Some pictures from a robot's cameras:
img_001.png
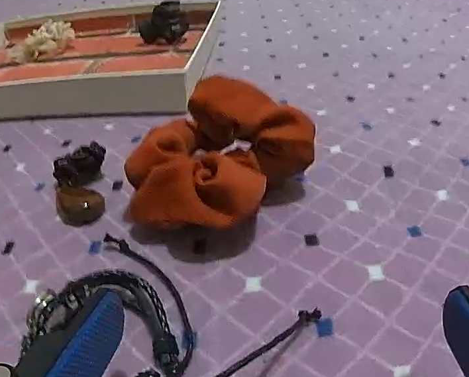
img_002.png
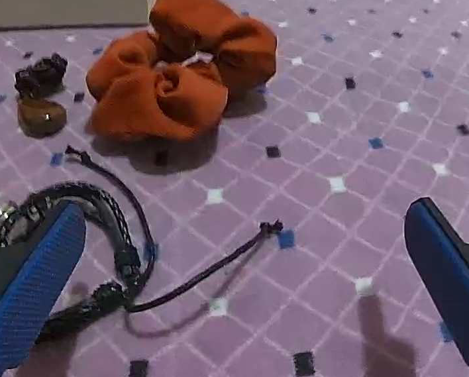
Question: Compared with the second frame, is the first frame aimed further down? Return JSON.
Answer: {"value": "no"}

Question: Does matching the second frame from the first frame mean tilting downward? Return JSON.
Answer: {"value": "yes"}

